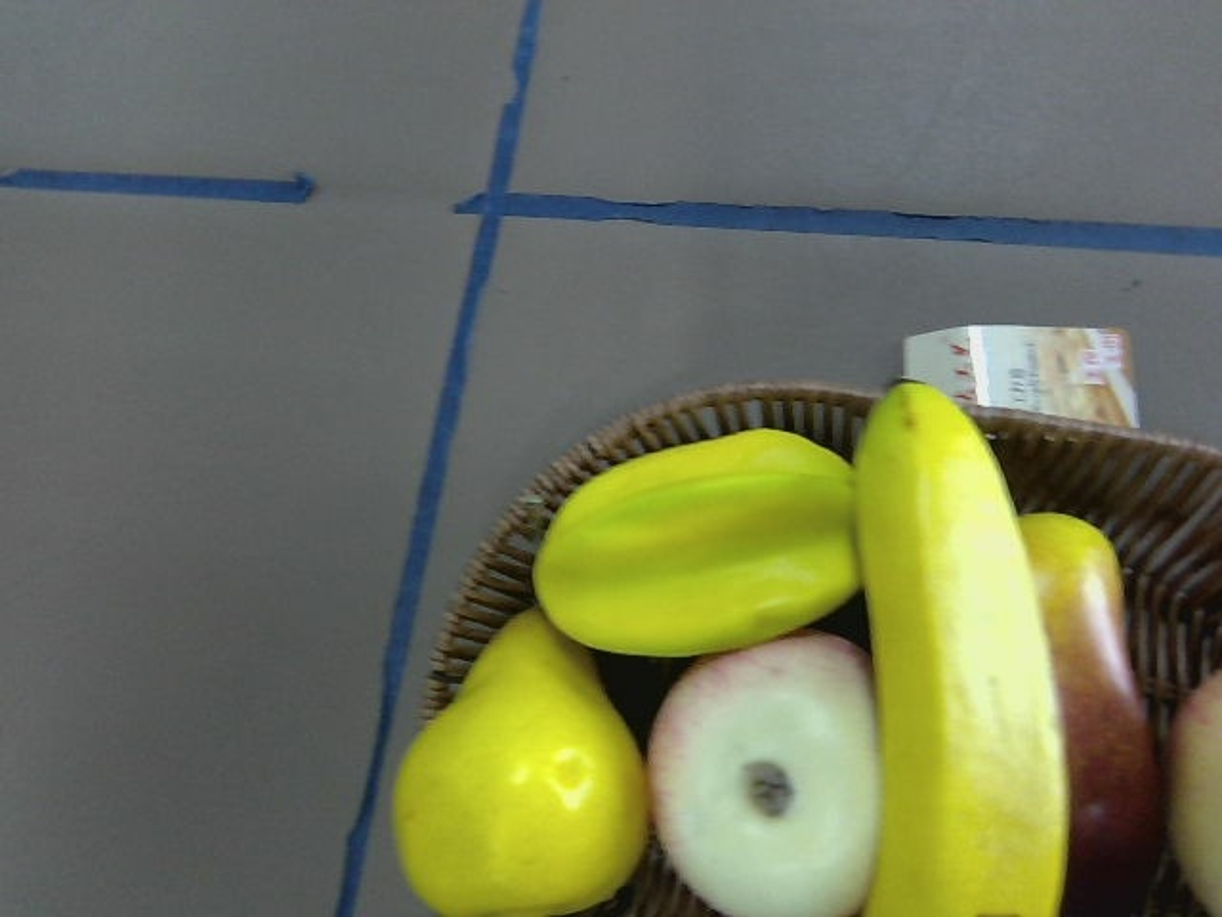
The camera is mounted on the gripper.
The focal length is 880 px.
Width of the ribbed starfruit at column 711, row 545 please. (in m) 0.06 metres
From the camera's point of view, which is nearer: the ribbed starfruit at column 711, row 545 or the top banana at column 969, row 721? The top banana
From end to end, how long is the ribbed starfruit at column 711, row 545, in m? 0.10 metres
